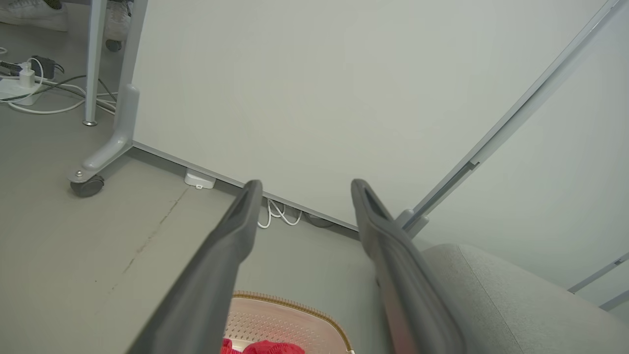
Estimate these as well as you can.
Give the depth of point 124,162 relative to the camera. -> About 71.4 cm from the camera.
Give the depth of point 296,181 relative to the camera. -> About 79.7 cm from the camera.
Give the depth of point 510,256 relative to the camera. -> About 103.8 cm from the camera.
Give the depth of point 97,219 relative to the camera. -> About 55.4 cm from the camera.
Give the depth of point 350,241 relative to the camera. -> About 96.1 cm from the camera.
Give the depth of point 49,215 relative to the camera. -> About 50.3 cm from the camera.
